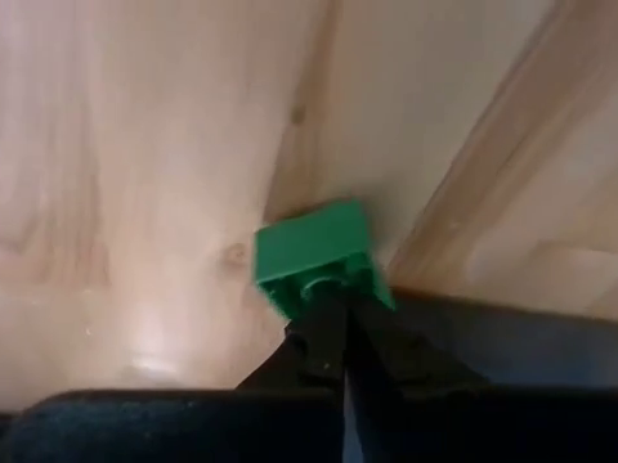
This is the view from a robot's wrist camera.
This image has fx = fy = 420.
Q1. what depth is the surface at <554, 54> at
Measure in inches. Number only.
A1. 3.5

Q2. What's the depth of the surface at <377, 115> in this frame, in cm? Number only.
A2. 9.7

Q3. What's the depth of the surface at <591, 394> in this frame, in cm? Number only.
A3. 3.6

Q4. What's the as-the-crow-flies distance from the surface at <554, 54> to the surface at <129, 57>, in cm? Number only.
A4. 8.9

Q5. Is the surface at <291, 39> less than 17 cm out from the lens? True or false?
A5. True

